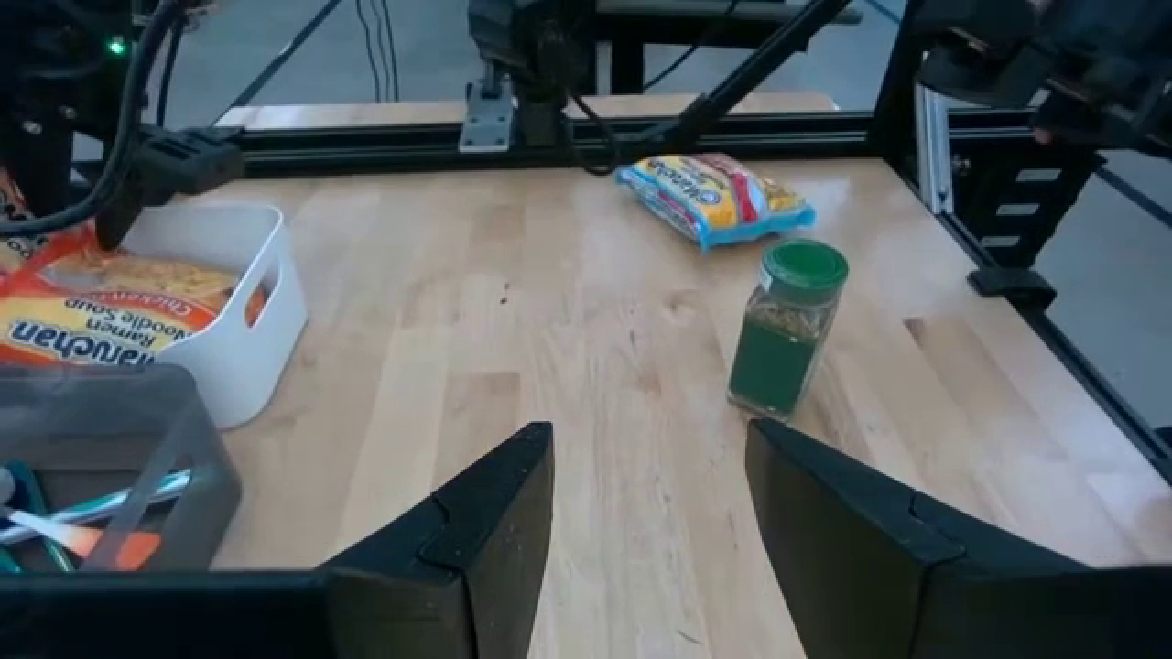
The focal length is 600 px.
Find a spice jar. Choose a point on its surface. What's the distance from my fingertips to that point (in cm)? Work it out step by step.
Where the fingertips would meet: pixel (645, 439), depth ≈ 11.0 cm
Spice jar: pixel (784, 330), depth ≈ 31.9 cm
Ahead = object depth − fingertip depth = 31.9 − 11.0 = 20.9 cm
Right of the fingertips ≈ 9.4 cm
Down from the fingertips ≈ -2.2 cm
Distance = √(ahead² + right² + down²) = √(20.9² + 9.4² + (-2.2)²) = 23.0 cm
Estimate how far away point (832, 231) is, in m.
0.52
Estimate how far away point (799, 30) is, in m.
0.53
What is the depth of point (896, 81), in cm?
57.4
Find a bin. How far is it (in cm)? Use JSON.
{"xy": [257, 321], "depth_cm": 36.2}
